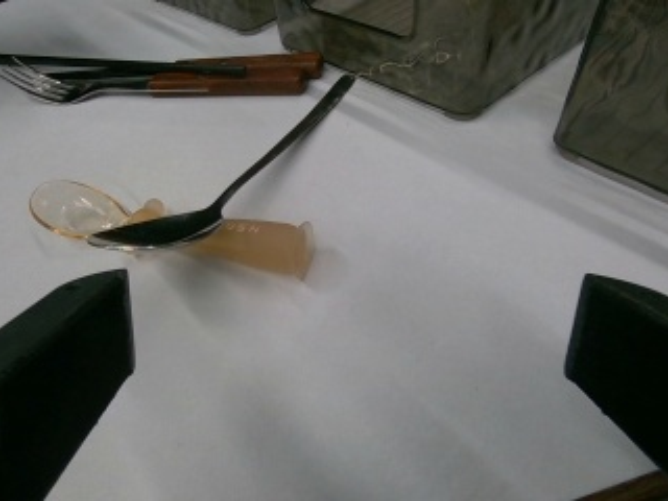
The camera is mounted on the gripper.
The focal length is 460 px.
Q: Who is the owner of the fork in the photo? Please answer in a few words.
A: The photo cannot tell.
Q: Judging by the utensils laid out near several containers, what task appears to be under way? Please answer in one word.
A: Sorting
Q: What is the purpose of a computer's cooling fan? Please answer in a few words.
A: To prevent overheating
Q: For this image, determine the depth of the metal spoon at x=261, y=161. Use centimeters. Digits only.
A: 20.9
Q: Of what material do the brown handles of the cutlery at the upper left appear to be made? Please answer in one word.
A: Wood
